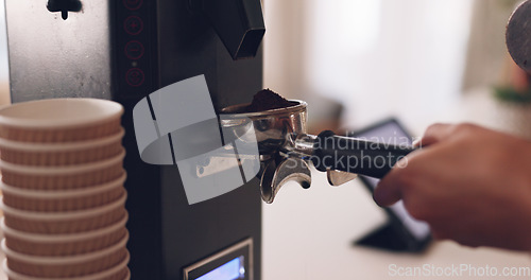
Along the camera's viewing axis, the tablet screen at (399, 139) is 108.8 centimeters out.
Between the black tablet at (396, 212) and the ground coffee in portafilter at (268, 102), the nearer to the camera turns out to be the ground coffee in portafilter.
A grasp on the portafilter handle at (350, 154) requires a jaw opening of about 2.9 centimeters.
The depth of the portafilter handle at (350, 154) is 69.1 centimeters.
